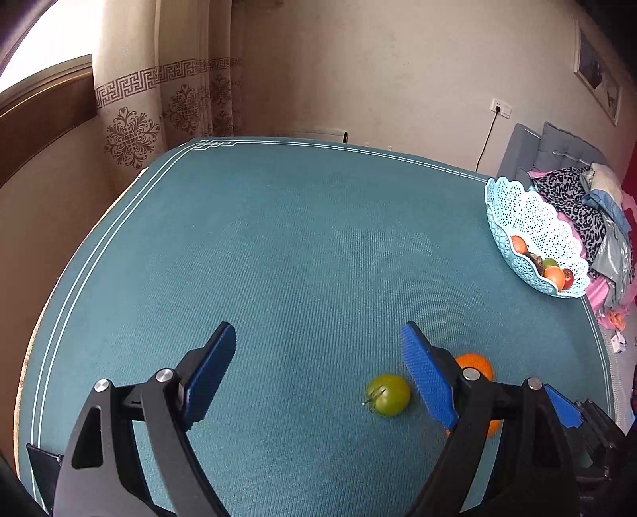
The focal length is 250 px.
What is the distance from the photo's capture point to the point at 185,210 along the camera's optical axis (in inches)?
9.99

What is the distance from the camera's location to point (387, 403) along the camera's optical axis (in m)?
0.128

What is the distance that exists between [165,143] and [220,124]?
45.8 centimetres

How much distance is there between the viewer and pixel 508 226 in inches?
11.75

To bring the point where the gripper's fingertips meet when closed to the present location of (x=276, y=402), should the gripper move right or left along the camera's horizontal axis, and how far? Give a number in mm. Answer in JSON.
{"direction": "left", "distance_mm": 26}

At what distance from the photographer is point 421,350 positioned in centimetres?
9.0

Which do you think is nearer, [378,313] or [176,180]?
[378,313]

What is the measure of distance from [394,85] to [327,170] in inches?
44.52

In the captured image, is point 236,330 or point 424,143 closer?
point 236,330

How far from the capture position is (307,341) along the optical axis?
17.4cm

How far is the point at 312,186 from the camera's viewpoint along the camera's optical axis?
315mm

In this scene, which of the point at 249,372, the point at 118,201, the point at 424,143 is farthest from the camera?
the point at 424,143

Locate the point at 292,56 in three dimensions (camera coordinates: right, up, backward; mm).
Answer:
(-117, 1045, -923)

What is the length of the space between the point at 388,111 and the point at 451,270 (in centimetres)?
126.4

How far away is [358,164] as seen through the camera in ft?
1.240

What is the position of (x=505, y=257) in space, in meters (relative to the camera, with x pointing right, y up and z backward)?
(0.240, 0.004, -0.241)

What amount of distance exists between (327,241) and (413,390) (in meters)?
0.160

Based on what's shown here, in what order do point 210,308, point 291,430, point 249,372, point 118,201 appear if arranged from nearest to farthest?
point 291,430 → point 249,372 → point 210,308 → point 118,201

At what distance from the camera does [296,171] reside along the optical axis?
0.339 metres

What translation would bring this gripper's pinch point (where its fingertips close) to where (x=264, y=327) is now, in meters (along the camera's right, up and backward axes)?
(-0.038, -0.017, -0.047)

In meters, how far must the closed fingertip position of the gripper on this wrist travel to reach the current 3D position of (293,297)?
0.071

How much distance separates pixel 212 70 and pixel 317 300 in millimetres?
951

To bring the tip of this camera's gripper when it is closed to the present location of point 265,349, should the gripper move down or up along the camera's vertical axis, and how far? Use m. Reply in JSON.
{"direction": "down", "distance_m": 0.030}

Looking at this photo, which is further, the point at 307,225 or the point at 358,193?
the point at 358,193

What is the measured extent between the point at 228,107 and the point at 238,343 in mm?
986

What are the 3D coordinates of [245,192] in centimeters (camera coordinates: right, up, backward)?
(-8.7, 8.5, -28.9)

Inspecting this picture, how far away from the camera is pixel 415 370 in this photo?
9.4 cm
